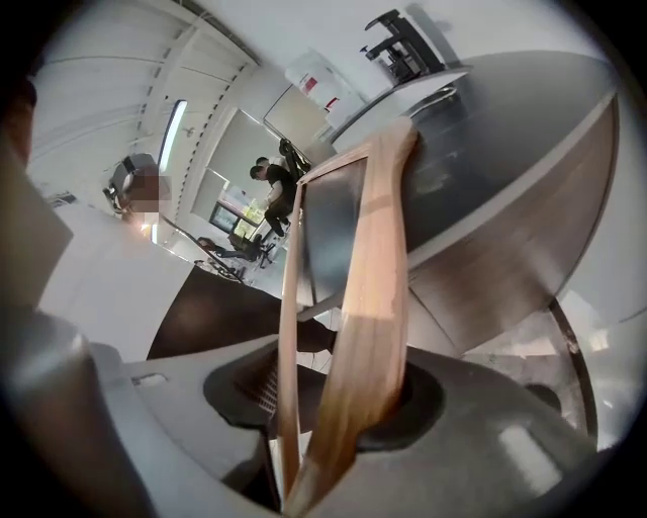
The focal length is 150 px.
**The spot at pixel 244,173 is how far from the spot at pixel 277,123? (Unit: m) Leave out the unit.**
1.4

**If I'm looking through this camera, how far away is the spot at pixel 253,199? (Unit: m) Leave out the unit.**
3.5

**Given the spot at pixel 194,176 and the spot at pixel 295,134, return the one closer to the camera.**
spot at pixel 295,134

**How far does the camera sit from the spot at pixel 277,123? (Unit: m) Leave out the unit.**
2.4

**please estimate depth for the spot at pixel 206,152
(Unit: m) Leave out the unit.**
2.7

**Pick the farther one: the spot at pixel 244,173 or the spot at pixel 246,220.**
spot at pixel 246,220

**What is the direct line distance between the spot at pixel 253,199 and the spot at pixel 295,134? (Unit: m) Leave out the unit.**
1.9

**distance from the spot at pixel 246,220 to the spot at pixel 194,176? (Unit: m) Leave out the unit.**
1.8

